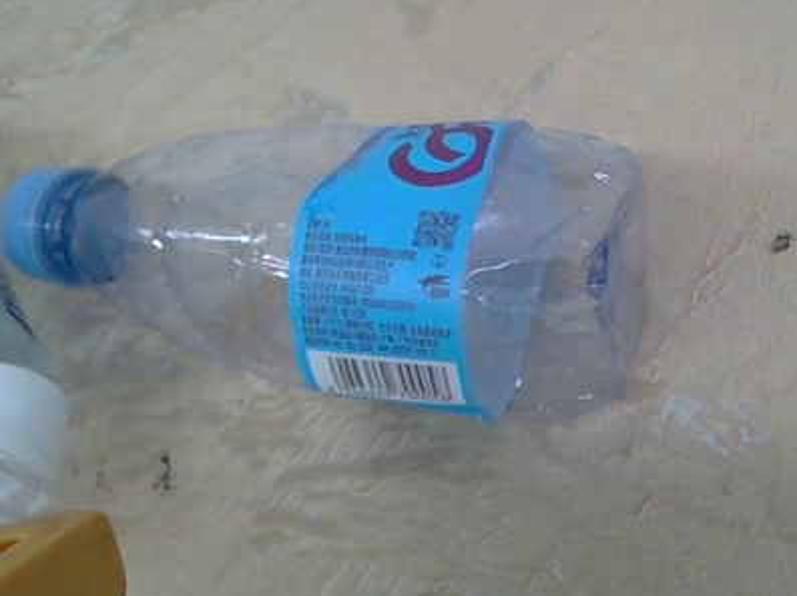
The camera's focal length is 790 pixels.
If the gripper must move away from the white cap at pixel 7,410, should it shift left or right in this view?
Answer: right
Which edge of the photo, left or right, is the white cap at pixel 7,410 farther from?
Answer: right
